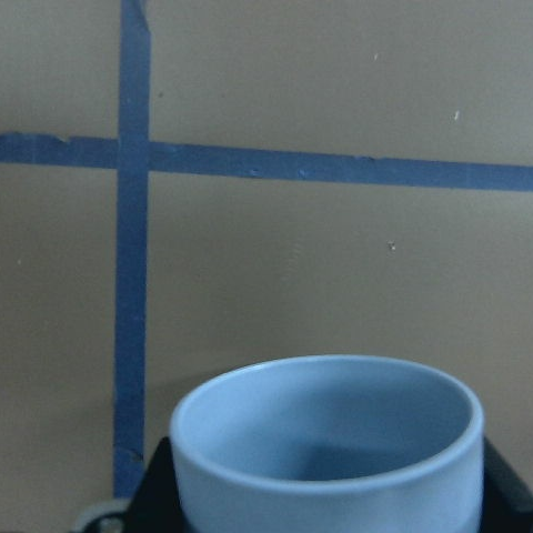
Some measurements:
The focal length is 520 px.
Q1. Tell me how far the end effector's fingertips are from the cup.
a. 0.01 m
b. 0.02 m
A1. a. 0.01 m

